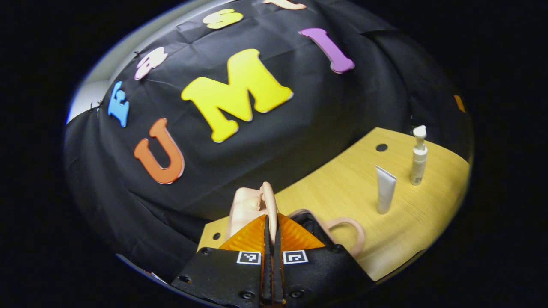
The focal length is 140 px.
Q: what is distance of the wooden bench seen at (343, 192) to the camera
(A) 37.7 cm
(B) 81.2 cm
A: (A) 37.7 cm
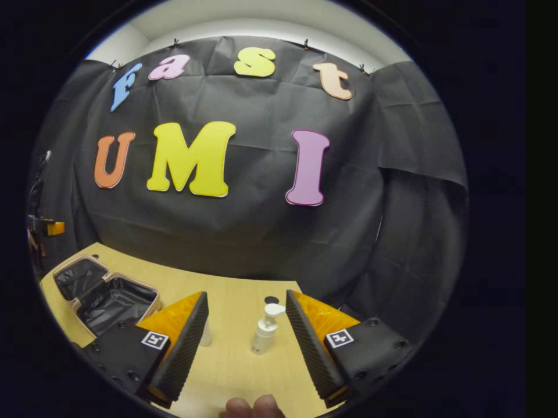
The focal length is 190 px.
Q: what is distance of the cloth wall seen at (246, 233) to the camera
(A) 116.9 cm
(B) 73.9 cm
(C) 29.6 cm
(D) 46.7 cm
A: (B) 73.9 cm
